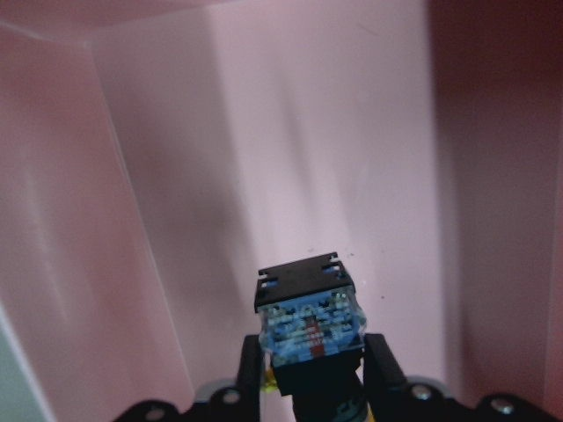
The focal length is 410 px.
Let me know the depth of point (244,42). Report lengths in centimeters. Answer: 19.0 cm.
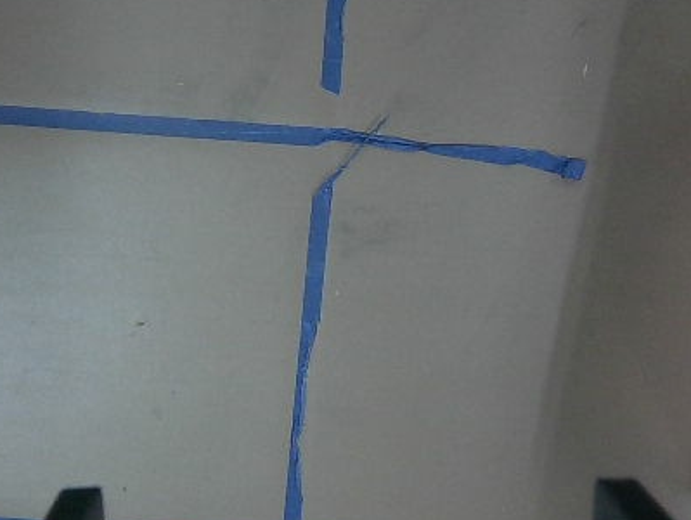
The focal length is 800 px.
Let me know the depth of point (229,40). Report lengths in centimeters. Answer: 39.6 cm.
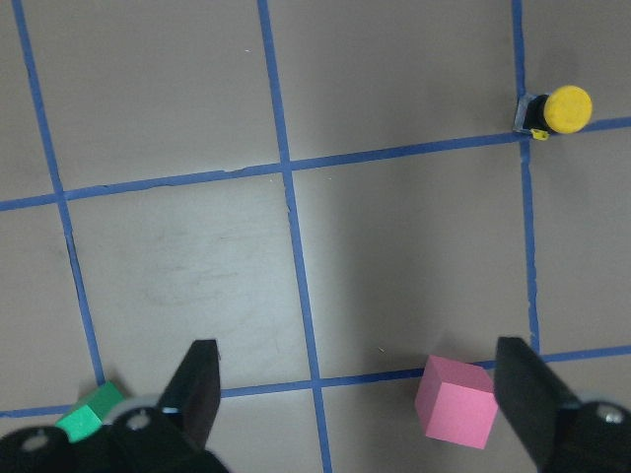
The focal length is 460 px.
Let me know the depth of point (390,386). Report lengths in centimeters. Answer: 50.5 cm.
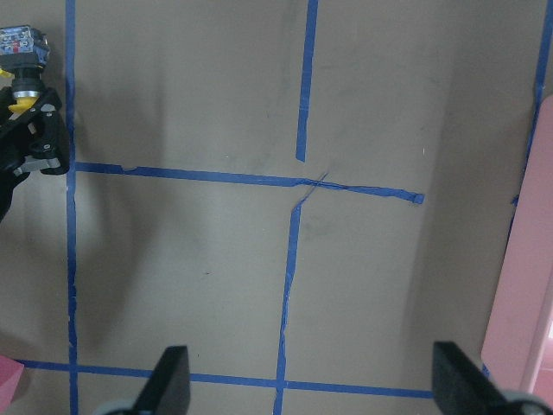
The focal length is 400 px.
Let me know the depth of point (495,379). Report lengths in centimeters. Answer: 41.3 cm.
